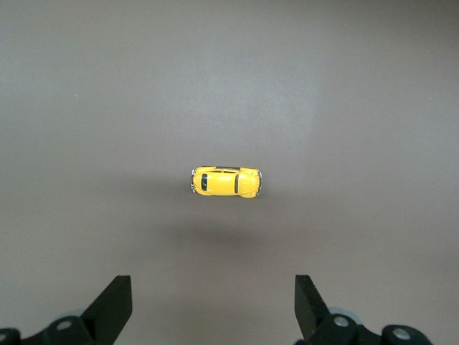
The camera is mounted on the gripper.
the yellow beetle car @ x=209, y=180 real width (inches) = 1.7
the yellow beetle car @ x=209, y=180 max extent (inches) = 4.2
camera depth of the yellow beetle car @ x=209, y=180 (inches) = 16.4
